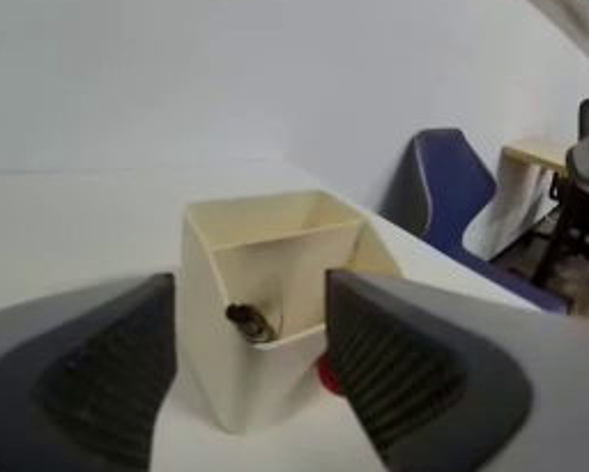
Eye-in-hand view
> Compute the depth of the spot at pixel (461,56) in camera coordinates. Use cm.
85.5 cm, roughly.
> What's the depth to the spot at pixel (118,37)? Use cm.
That's 36.4 cm.
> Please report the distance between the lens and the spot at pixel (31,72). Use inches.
I'd estimate 12.8 in.
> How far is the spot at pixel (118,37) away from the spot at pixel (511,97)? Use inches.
I get 55.5 in.
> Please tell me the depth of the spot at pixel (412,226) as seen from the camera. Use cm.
Looks like 84.9 cm.
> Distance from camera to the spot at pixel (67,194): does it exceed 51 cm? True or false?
False.
